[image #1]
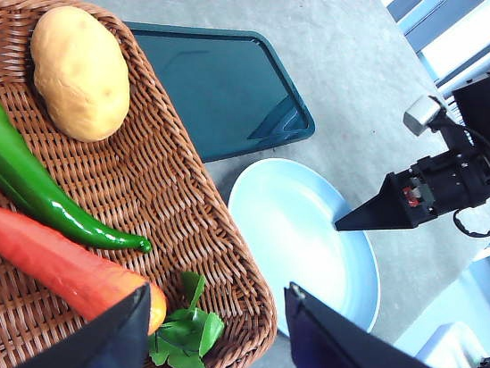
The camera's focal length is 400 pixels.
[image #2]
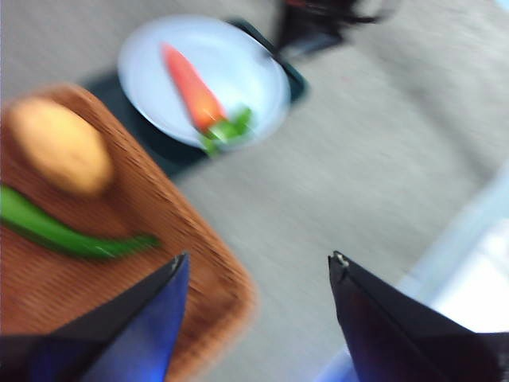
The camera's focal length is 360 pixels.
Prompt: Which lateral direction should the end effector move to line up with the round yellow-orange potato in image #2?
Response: left

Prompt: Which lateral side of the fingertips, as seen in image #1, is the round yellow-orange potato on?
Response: left

